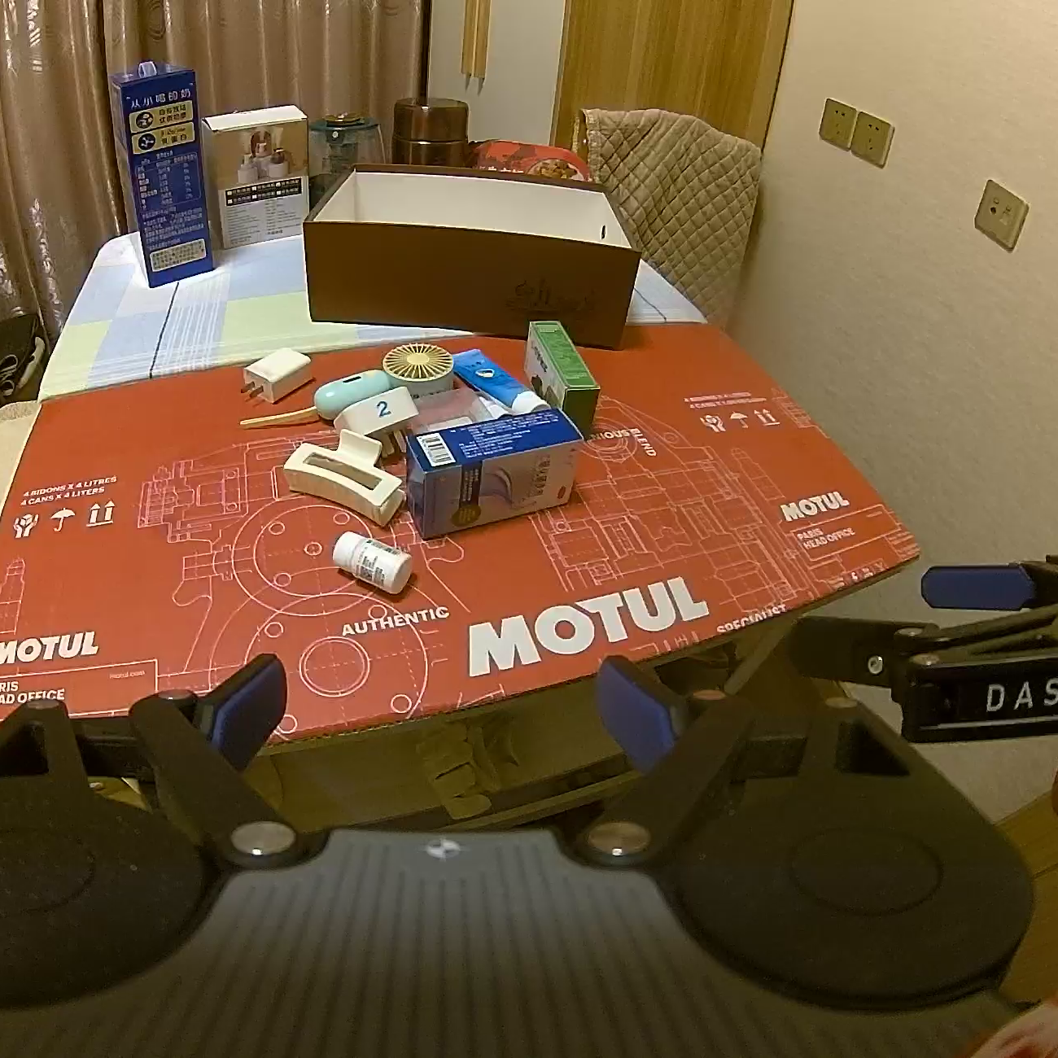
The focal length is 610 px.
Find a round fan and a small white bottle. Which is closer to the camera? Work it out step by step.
Round fan: at (425, 369), depth ≈ 52.0 cm
Small white bottle: at (375, 563), depth ≈ 37.9 cm
Depths: 37.9 < 52.0
Closer: small white bottle
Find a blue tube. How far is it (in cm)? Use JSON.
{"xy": [474, 365], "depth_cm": 57.8}
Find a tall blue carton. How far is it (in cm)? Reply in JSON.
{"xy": [154, 101], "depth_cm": 51.4}
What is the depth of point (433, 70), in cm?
132.0
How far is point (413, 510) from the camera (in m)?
0.43
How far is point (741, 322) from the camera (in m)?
1.20
